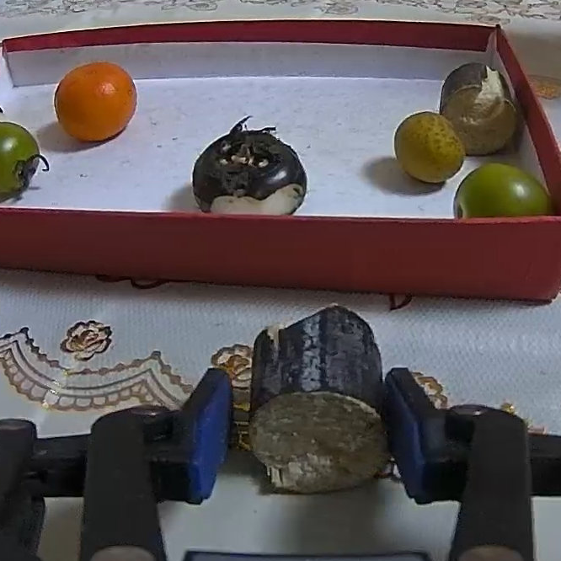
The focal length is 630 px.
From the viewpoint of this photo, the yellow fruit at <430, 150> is 9.5 in away.
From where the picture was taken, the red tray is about 13.3 in away.
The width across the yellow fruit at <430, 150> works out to 1.0 in.
